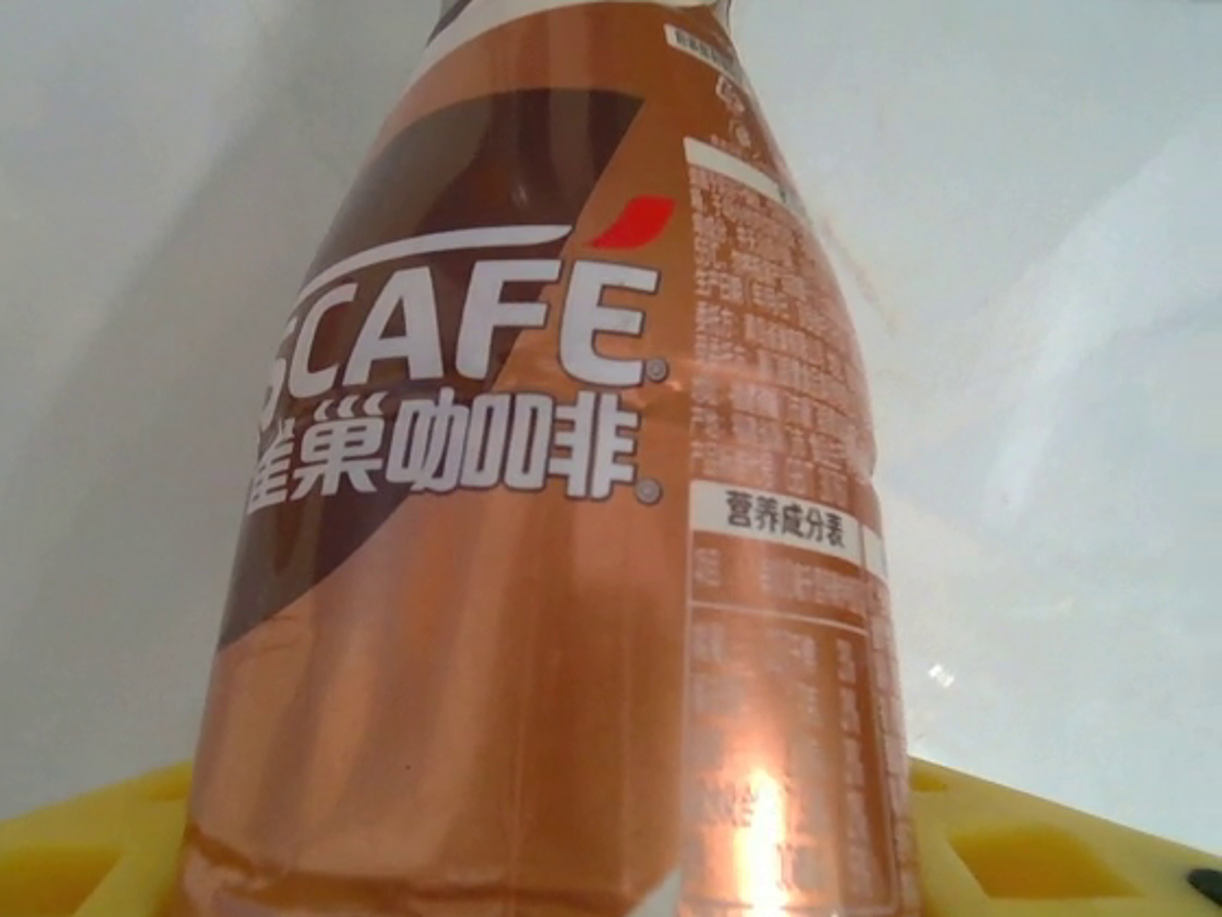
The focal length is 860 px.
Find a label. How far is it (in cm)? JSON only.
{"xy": [555, 645], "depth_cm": 5.5}
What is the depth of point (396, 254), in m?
0.069
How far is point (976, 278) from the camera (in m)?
0.174
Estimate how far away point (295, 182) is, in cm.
16.1
